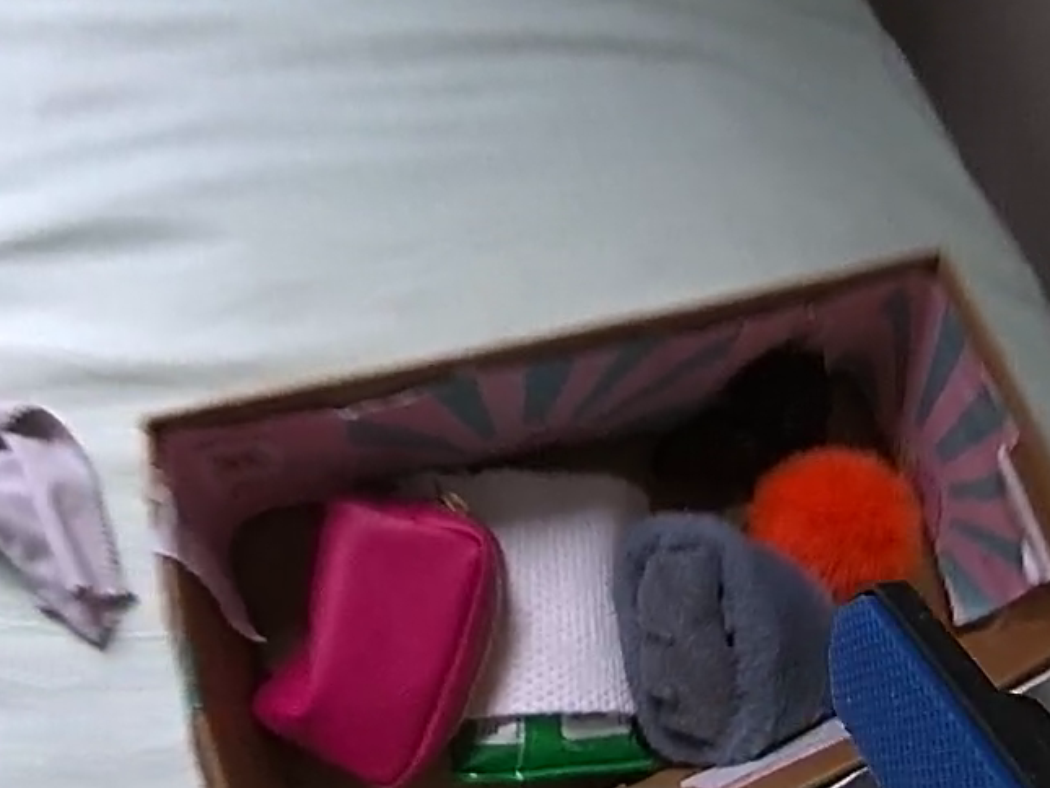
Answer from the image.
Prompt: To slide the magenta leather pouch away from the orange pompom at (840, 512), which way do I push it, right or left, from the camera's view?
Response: left

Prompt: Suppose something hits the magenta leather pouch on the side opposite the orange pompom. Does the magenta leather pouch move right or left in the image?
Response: right

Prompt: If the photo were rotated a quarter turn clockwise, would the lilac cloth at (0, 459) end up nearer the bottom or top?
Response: top

